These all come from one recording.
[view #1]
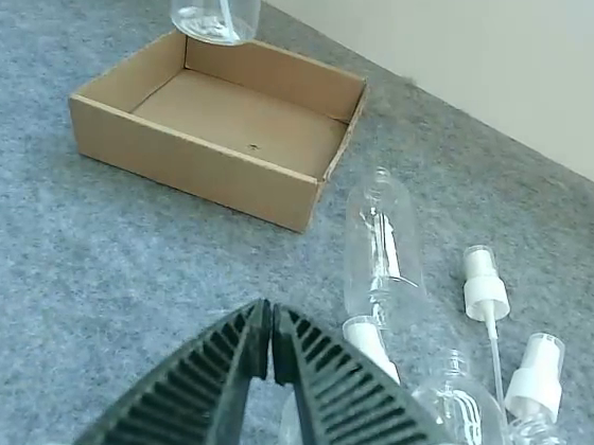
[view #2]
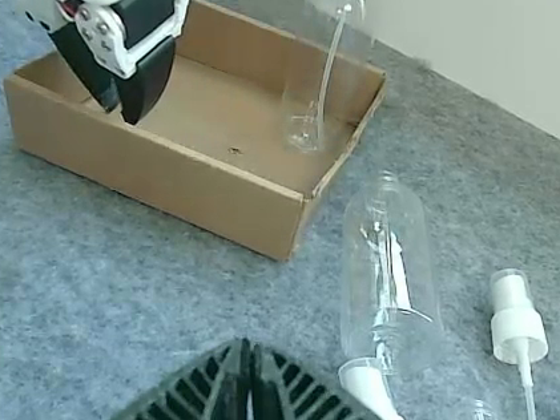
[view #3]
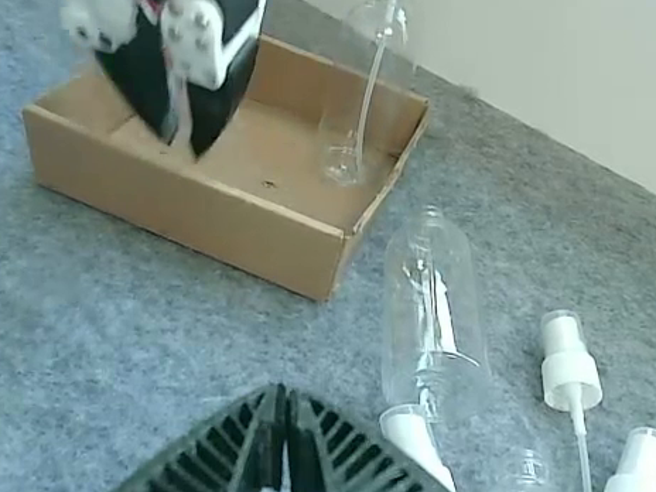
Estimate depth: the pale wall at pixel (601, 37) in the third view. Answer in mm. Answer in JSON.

{"value_mm": 418}

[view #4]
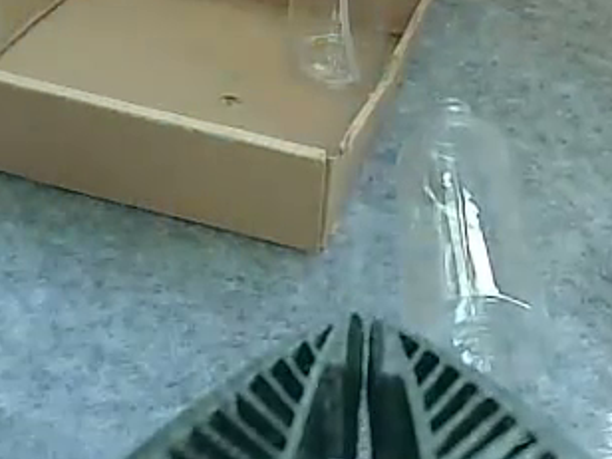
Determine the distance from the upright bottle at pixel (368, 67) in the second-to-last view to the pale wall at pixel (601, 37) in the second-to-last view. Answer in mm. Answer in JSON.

{"value_mm": 193}

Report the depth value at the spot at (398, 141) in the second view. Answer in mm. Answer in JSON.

{"value_mm": 390}

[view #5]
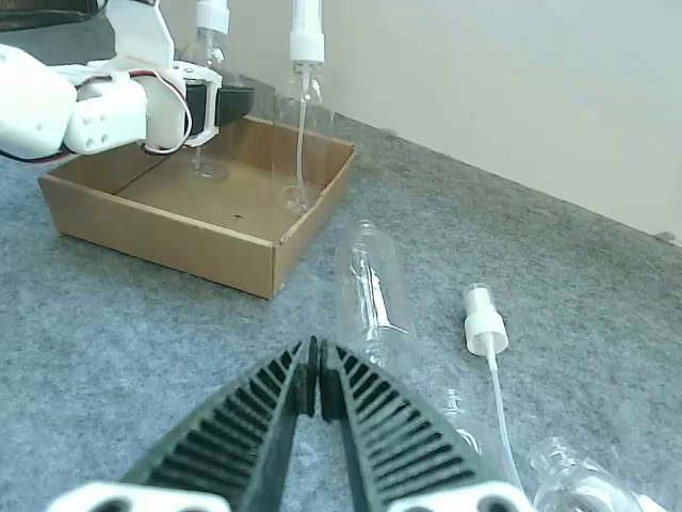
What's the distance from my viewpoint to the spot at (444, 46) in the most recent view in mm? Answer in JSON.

{"value_mm": 431}

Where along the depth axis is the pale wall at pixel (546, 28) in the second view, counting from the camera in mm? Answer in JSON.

{"value_mm": 418}

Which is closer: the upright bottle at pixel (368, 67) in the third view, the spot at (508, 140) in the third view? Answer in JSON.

{"value": "upright bottle at pixel (368, 67) in the third view"}

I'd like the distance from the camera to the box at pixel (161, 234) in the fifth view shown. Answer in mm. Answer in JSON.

{"value_mm": 276}

